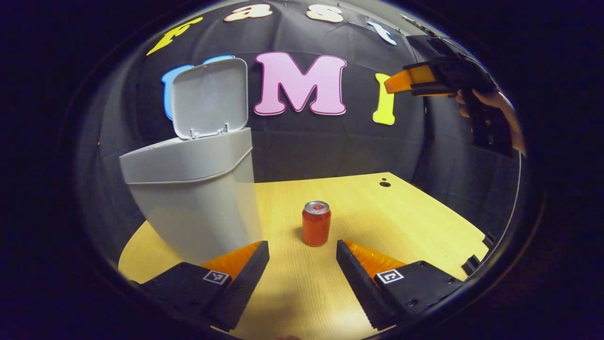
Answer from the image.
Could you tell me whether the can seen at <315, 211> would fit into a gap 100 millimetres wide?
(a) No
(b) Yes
b
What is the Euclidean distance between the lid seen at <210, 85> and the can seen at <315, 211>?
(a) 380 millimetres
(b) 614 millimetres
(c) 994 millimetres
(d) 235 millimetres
a
